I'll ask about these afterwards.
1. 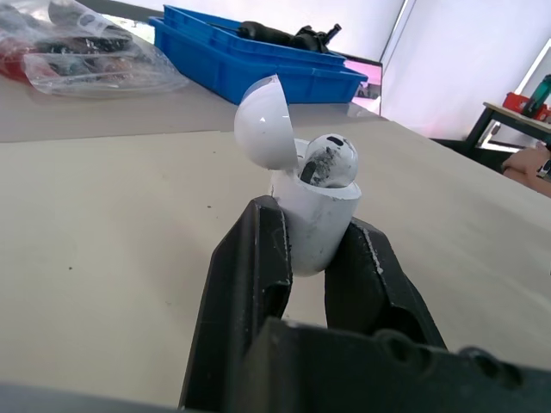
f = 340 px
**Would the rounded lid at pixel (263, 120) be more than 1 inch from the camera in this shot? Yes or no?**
yes

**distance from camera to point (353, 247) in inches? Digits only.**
2.9

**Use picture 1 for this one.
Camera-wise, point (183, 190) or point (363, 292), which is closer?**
point (363, 292)

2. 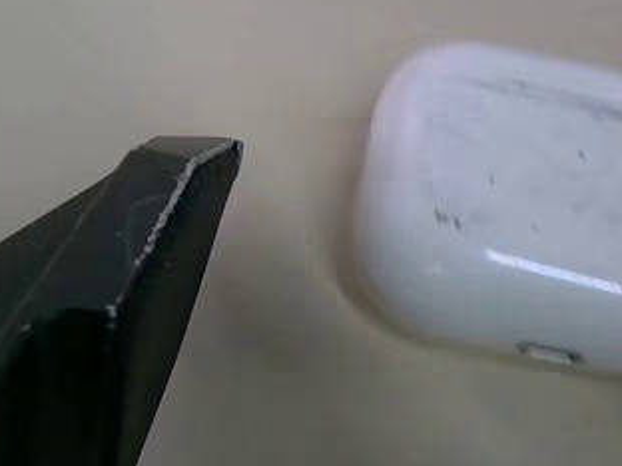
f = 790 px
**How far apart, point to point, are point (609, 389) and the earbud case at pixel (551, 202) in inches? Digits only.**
1.1

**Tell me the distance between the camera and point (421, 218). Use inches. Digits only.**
3.4

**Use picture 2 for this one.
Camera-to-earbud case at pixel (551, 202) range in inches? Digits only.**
3.4

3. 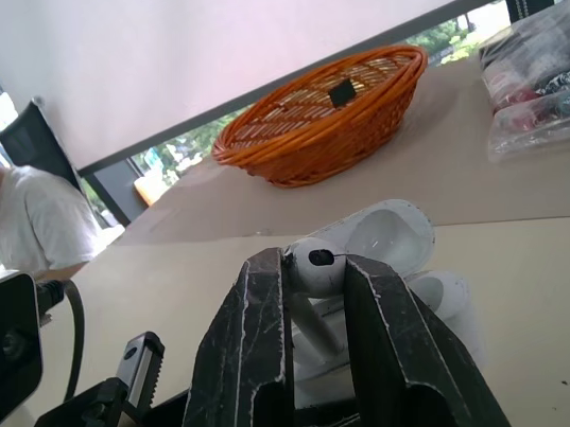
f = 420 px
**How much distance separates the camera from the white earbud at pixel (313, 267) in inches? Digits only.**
3.7

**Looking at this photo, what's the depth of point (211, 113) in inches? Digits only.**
38.5

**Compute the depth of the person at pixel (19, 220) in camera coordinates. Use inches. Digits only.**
43.5

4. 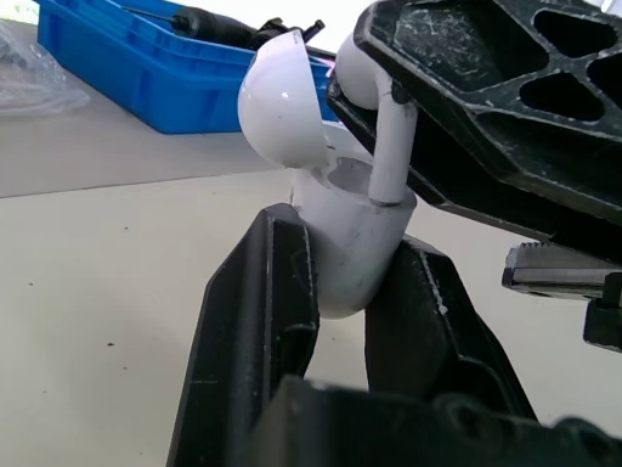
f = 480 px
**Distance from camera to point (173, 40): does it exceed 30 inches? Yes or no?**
no

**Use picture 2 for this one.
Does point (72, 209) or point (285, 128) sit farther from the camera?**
point (285, 128)

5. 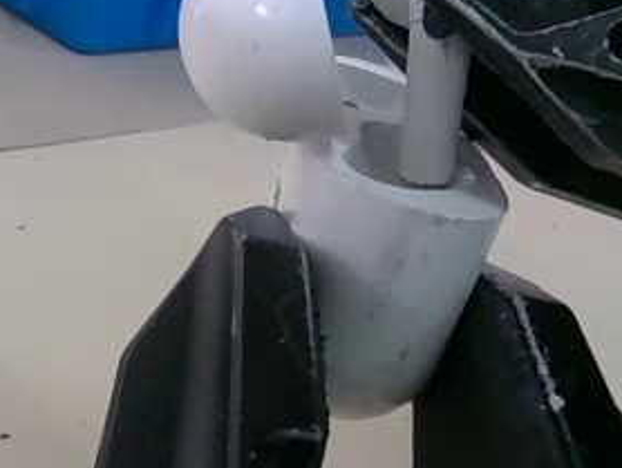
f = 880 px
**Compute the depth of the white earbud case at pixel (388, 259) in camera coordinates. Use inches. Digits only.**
2.9

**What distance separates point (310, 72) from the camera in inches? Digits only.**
2.8

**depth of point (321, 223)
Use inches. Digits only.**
3.0

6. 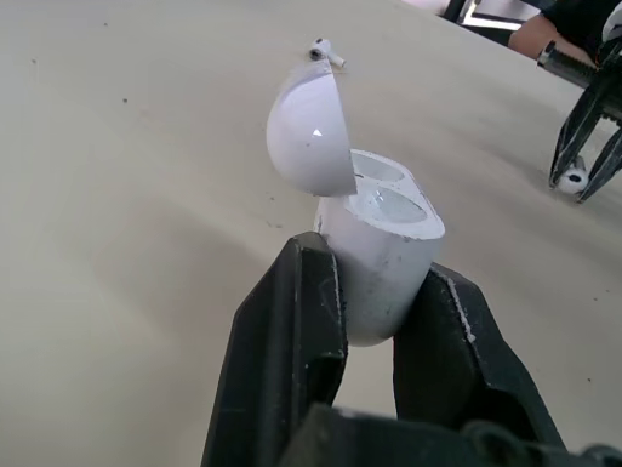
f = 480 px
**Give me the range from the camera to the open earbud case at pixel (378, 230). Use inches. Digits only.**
2.9

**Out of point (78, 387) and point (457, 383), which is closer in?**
point (457, 383)

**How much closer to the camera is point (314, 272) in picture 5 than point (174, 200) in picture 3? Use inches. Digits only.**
22.8

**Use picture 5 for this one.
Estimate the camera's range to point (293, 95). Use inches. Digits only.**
2.9

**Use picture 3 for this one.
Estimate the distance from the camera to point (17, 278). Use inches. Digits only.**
4.8

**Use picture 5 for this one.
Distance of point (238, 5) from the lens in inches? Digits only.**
2.7

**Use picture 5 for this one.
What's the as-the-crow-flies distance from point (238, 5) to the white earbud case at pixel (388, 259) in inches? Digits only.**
1.0

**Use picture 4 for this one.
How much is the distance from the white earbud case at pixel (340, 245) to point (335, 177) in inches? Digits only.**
0.4

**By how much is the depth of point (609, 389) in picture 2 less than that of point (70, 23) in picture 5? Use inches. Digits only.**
12.1

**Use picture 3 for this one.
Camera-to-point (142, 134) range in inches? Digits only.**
43.0

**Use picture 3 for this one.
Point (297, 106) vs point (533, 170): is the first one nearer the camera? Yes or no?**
no

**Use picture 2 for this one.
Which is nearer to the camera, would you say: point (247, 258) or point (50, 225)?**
point (50, 225)

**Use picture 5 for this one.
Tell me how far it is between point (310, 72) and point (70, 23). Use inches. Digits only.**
14.2

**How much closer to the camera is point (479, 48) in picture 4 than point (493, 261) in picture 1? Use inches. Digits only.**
9.8

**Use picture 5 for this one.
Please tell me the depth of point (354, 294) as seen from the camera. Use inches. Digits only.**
3.0

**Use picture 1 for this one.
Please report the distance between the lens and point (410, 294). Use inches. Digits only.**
2.5

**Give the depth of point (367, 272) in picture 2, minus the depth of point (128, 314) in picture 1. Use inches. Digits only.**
-2.7

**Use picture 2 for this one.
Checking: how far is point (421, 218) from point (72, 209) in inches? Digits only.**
1.4

